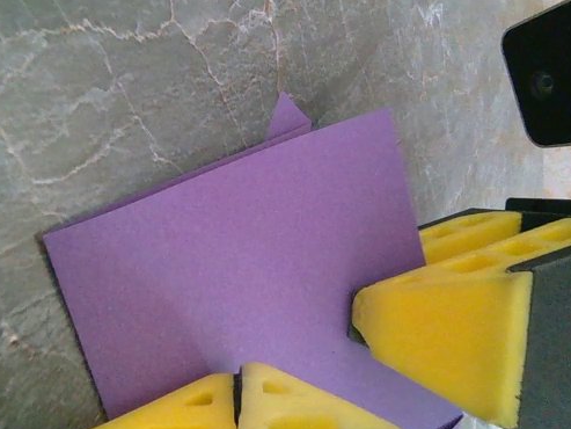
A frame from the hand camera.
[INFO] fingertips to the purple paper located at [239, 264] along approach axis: 0.01 meters
